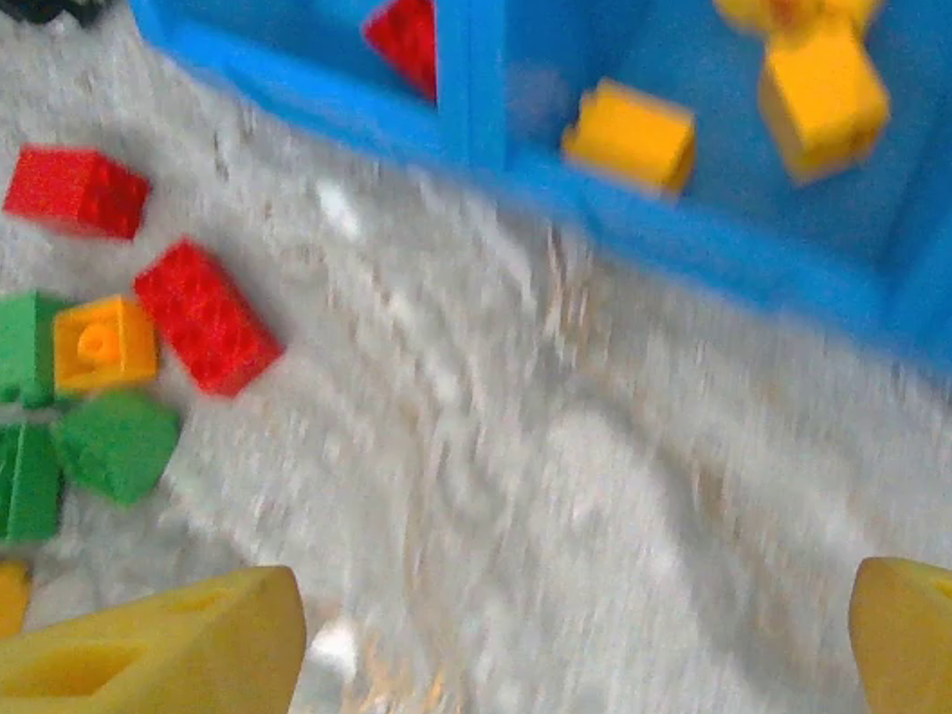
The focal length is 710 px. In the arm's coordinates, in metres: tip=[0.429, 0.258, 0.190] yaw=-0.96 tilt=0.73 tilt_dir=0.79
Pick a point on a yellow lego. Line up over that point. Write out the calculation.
Yellow lego: pixel (633, 136)
Going straight down, the gripper lands at: (651, 555)
Gap right in the image ≈ 0.003 m
Gap up in the image ≈ 0.146 m
Image right, in the arm's axes = (cos(yaw), sin(yaw)) = (cos(-0.96), sin(-0.96)) = (0.574, -0.819)
Image up, in the arm's axes = (-sin(yaw), cos(yaw)) = (0.819, 0.574)
Move = gap right × image right + gap up × image up = 0.003 × (0.574, -0.819) + 0.146 × (0.819, 0.574) = (0.121, 0.081) m
New position = tip + move = (0.429, 0.258) + (0.121, 0.081) = (0.550, 0.339) m
Length of the move = √(0.121² + 0.081²) = 0.146 m
Lined up before moving (within 0.02 m)? 0.146 ≥ 0.02, so no
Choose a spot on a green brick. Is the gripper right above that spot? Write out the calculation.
Green brick: pixel (118, 439)
Going straight down, the gripper lands at: (651, 555)
Gap right in the image ≈ -0.203 m
Gap up in the image ≈ 0.045 m
Image right, in the arm's axes = (cos(yaw), sin(yaw)) = (cos(-0.96), sin(-0.96)) = (0.574, -0.819)
Image up, in the arm's axes = (-sin(yaw), cos(yaw)) = (0.819, 0.574)
Move = gap right × image right + gap up × image up = -0.203 × (0.574, -0.819) + 0.045 × (0.819, 0.574) = (-0.080, 0.192) m
New position = tip + move = (0.429, 0.258) + (-0.080, 0.192) = (0.349, 0.450) m
Length of the move = √((-0.080)² + 0.192²) = 0.208 m
Lined up (within 0.02 m)? 0.208 ≥ 0.02, so no
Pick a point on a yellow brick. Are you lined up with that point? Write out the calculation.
Yellow brick: pixel (823, 91)
Going straight down, the gripper lands at: (651, 555)
Gap right in the image ≈ 0.071 m
Gap up in the image ≈ 0.157 m
Image right, in the arm's axes = (cos(yaw), sin(yaw)) = (cos(-0.96), sin(-0.96)) = (0.574, -0.819)
Image up, in the arm's axes = (-sin(yaw), cos(yaw)) = (0.819, 0.574)
Move = gap right × image right + gap up × image up = 0.071 × (0.574, -0.819) + 0.157 × (0.819, 0.574) = (0.169, 0.032) m
New position = tip + move = (0.429, 0.258) + (0.169, 0.032) = (0.598, 0.290) m
Length of the move = √(0.169² + 0.032²) = 0.172 m
Lined up (within 0.02 m)? 0.172 ≥ 0.02, so no
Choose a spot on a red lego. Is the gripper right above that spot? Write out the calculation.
Red lego: pixel (69, 190)
Going straight down, the gripper lands at: (651, 555)
Gap right in the image ≈ -0.235 m
Gap up in the image ≈ 0.150 m
Image right, in the arm's axes = (cos(yaw), sin(yaw)) = (cos(-0.96), sin(-0.96)) = (0.574, -0.819)
Image up, in the arm's axes = (-sin(yaw), cos(yaw)) = (0.819, 0.574)
Move = gap right × image right + gap up × image up = -0.235 × (0.574, -0.819) + 0.150 × (0.819, 0.574) = (-0.012, 0.279) m
New position = tip + move = (0.429, 0.258) + (-0.012, 0.279) = (0.417, 0.537) m
Length of the move = √((-0.012)² + 0.279²) = 0.279 m
Lined up (within 0.02 m)? 0.279 ≥ 0.02, so no
